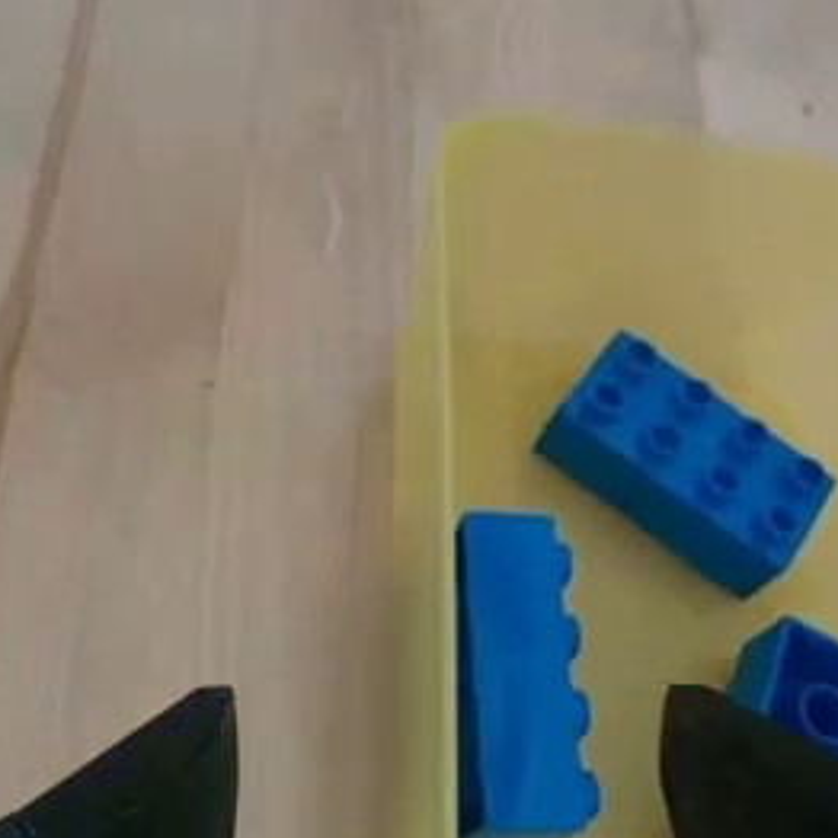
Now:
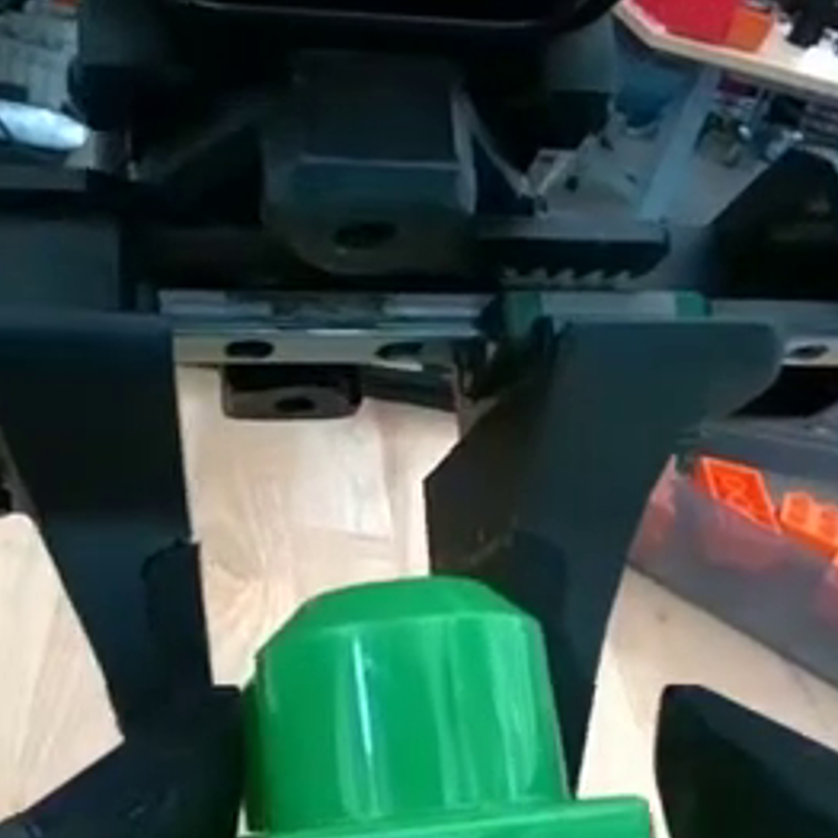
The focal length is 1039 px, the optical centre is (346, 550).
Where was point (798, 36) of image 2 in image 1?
out of view
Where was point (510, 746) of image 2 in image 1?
out of view
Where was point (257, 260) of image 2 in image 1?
out of view
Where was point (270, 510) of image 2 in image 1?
out of view
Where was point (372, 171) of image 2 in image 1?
out of view
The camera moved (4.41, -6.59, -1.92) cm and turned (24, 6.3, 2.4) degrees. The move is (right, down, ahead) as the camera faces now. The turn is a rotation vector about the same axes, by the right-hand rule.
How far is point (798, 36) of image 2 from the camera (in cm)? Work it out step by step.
Same point in image 1: out of view, so can't triangulate
Estimated depth ≈ 218.1 cm
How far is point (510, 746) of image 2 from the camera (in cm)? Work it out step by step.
Same point in image 1: out of view, so can't triangulate
Estimated depth ≈ 8.7 cm
